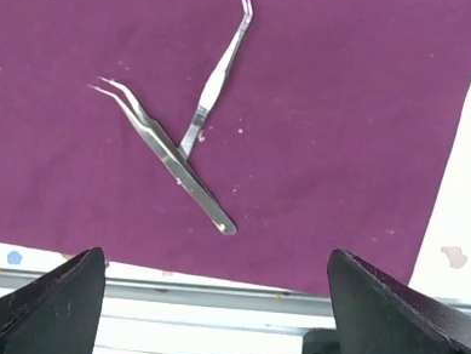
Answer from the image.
How far sideways must you move the gripper to be aligned with the cloth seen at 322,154?
5.7 centimetres right.
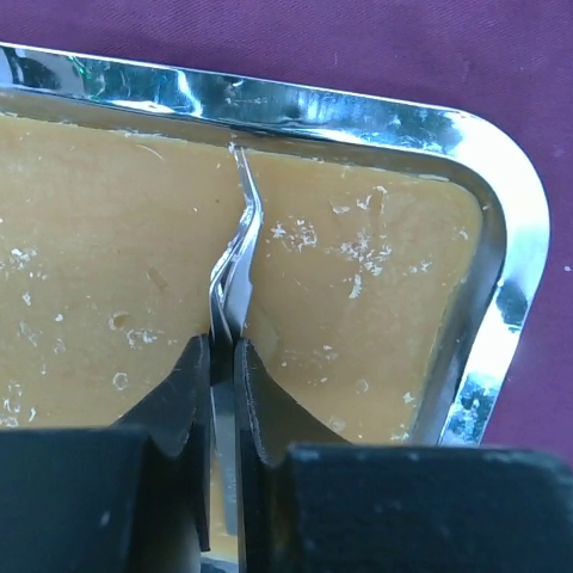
How far sideways must you move the gripper to be aligned with the cloth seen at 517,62?
7.8 centimetres right.
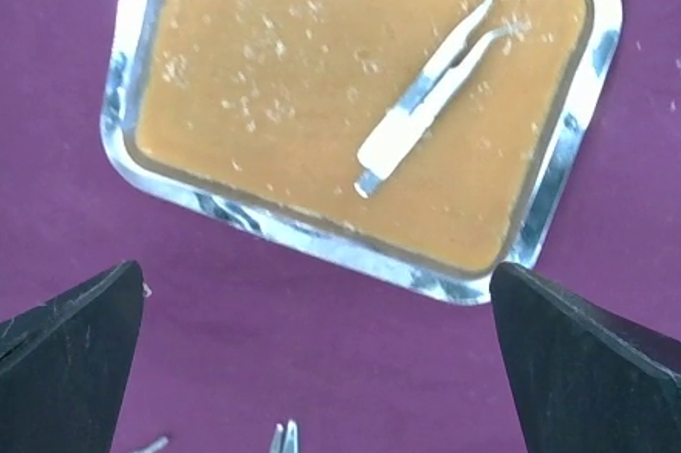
How far sideways must you move the gripper to be aligned with the cloth seen at 678,232?
18.2 centimetres right.
